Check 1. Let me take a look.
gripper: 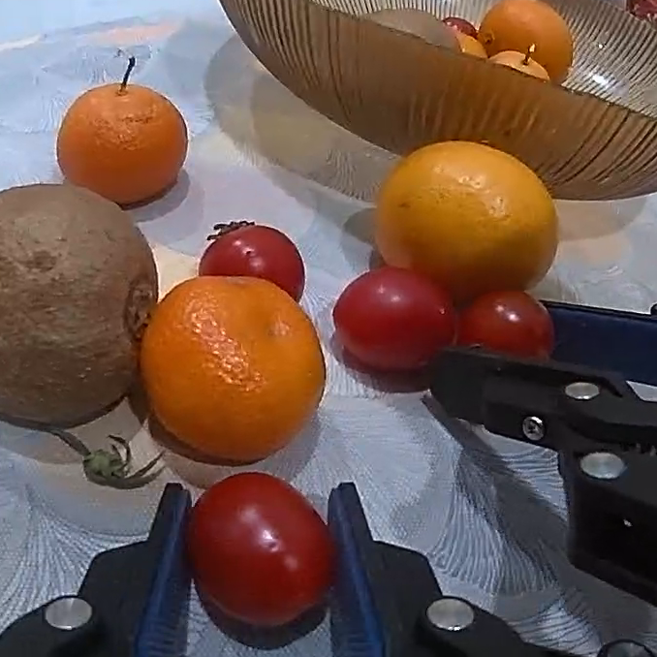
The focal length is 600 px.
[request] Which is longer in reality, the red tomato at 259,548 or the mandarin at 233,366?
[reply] the mandarin
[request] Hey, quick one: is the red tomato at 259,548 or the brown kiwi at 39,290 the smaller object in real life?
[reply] the red tomato
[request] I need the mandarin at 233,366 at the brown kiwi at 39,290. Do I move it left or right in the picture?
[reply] left
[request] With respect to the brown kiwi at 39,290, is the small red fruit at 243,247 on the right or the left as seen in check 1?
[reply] right
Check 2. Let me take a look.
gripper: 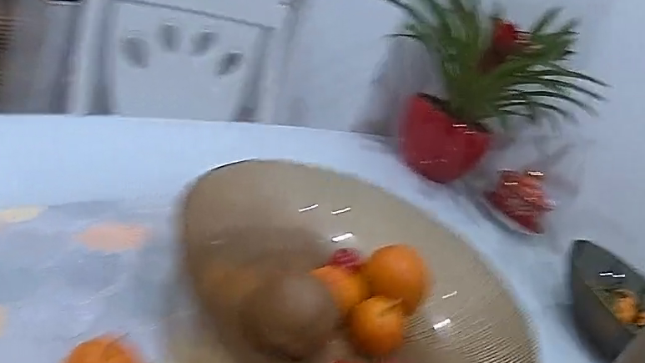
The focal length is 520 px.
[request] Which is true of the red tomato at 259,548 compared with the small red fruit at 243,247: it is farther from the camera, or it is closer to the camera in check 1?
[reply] closer
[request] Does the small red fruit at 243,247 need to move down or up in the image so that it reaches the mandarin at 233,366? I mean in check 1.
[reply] down
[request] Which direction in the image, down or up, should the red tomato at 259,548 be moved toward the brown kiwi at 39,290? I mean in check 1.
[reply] up
